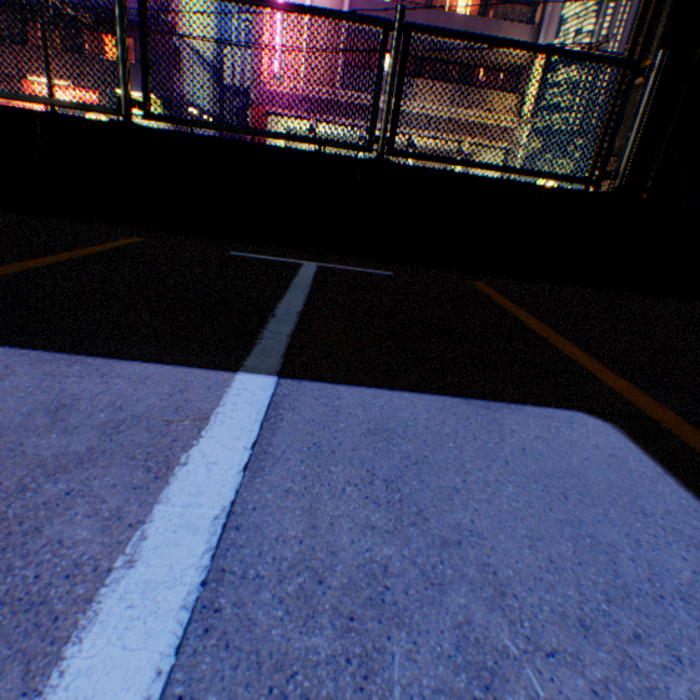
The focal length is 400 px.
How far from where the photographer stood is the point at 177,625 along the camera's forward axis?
1.97ft

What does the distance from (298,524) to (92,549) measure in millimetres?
356

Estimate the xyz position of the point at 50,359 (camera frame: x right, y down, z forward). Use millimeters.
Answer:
(-959, 32, 1289)

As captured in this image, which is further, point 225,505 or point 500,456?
point 500,456

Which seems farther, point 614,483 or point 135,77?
point 135,77

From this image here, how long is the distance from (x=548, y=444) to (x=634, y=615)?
0.53 meters

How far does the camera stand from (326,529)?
0.80 m

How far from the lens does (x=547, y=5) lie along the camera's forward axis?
65.8ft

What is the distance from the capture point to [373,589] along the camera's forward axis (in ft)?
2.28

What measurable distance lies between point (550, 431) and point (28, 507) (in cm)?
135

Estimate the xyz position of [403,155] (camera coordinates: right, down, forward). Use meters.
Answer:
(0.57, -2.05, 4.17)

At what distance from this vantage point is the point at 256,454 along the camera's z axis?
3.23 feet

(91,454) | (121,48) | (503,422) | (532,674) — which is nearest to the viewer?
(532,674)

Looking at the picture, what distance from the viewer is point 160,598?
2.08ft

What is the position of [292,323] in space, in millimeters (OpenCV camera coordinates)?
(-274, -125, 1919)

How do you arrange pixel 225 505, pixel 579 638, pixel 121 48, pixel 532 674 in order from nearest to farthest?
pixel 532 674 < pixel 579 638 < pixel 225 505 < pixel 121 48

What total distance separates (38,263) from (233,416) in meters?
2.01

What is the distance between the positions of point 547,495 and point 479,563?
318 millimetres

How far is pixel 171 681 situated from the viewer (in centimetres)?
54

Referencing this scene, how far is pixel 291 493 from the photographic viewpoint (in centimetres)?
88

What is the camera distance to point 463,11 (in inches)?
874

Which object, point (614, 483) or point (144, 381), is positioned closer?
point (614, 483)

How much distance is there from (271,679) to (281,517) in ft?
0.94
